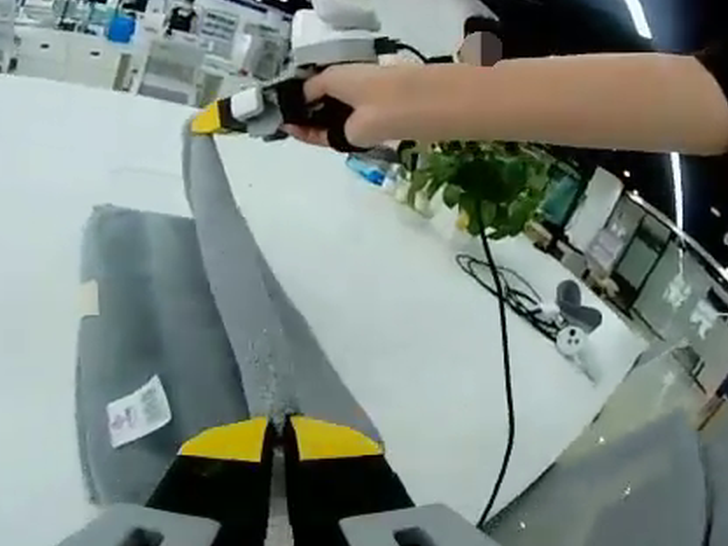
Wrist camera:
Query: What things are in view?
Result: In view are grey fabric with a white label, yellow-tipped grippers, a person's arm, a green plant, black cables and a white table.
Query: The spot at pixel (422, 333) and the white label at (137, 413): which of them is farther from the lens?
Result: The spot at pixel (422, 333).
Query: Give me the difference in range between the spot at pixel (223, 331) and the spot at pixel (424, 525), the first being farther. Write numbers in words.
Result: Two hundred thirty-four millimetres.
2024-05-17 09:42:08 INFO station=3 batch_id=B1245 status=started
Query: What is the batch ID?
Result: The batch ID is B1245.
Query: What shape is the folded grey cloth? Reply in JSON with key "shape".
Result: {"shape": "rectangular"}
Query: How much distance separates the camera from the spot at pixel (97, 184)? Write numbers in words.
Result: Three hundred seventy-three millimetres.
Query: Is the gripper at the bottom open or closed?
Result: The gripper is closed on the grey fabric.
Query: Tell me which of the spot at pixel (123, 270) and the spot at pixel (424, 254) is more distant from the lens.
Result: The spot at pixel (424, 254).
